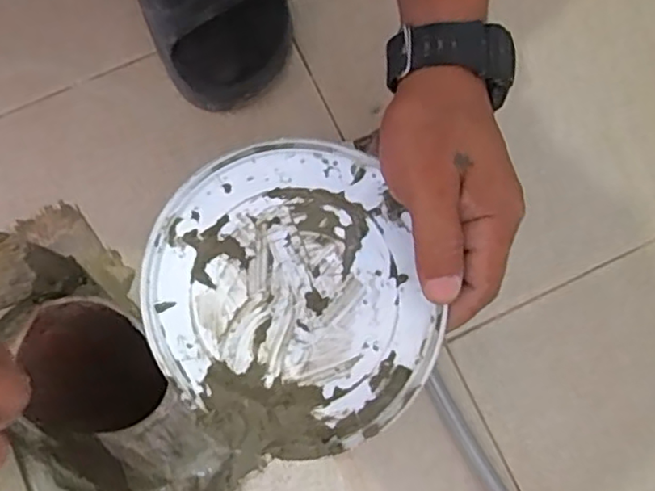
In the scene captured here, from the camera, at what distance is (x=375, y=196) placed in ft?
1.095

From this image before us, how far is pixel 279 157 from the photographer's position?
13.51 inches

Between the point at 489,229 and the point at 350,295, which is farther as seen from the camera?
the point at 350,295

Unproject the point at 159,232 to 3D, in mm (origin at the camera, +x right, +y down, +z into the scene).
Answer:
(-94, -7, 353)

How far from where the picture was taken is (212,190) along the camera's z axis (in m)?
0.350

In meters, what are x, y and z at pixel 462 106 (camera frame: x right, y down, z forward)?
(0.066, -0.068, 0.299)

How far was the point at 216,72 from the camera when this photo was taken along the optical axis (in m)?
0.460

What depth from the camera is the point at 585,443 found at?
0.420 meters

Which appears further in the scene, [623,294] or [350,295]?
[623,294]

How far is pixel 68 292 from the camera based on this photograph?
1.581 ft

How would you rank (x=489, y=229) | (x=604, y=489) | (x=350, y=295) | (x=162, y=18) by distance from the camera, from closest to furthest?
(x=489, y=229) → (x=350, y=295) → (x=604, y=489) → (x=162, y=18)

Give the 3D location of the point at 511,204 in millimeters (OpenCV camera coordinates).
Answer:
(89, -20, 295)

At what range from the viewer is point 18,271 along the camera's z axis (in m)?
0.426

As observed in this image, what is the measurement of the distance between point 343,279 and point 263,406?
0.267ft

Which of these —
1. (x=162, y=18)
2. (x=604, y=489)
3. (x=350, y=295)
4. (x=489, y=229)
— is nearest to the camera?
(x=489, y=229)

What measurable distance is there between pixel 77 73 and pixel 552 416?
443 millimetres

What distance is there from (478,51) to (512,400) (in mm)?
244

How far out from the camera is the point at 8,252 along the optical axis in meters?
0.399

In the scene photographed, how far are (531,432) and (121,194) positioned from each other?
34.2cm

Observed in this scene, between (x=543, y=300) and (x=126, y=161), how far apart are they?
1.079ft

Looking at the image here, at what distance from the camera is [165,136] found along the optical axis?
483 mm

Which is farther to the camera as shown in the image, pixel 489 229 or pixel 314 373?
pixel 314 373

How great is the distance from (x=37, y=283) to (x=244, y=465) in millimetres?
196
